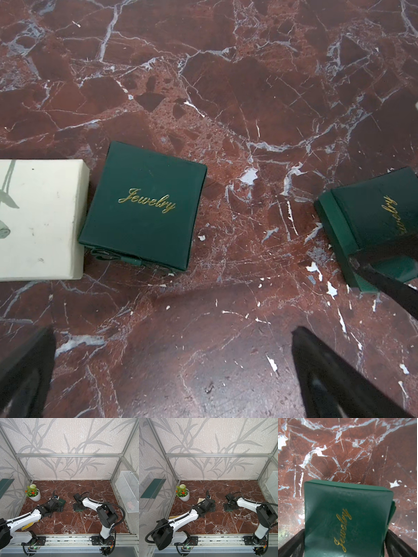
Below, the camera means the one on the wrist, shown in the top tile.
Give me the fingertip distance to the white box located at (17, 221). about 15 cm
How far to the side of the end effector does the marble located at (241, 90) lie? right by 7 cm
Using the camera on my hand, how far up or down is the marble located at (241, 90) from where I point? up by 8 cm
